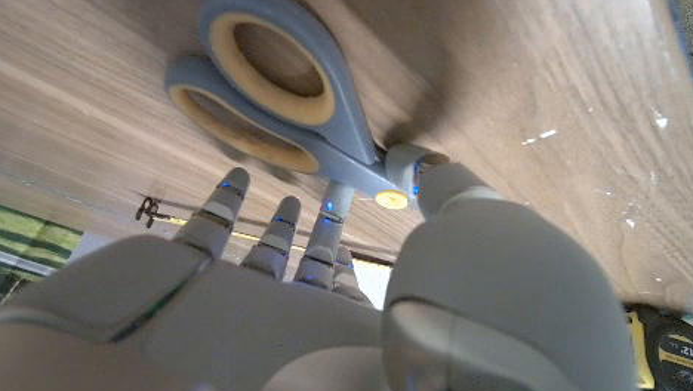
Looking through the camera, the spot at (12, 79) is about 17.7 centimetres away.
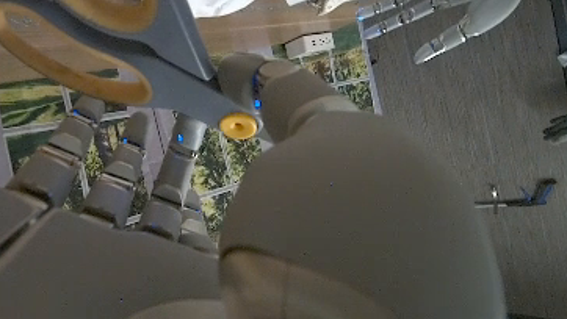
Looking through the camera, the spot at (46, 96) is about 56.6 centimetres away.
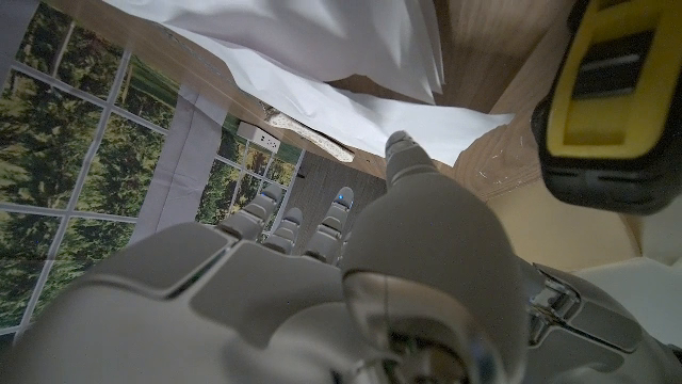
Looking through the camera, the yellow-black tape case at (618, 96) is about 6.9 centimetres away.
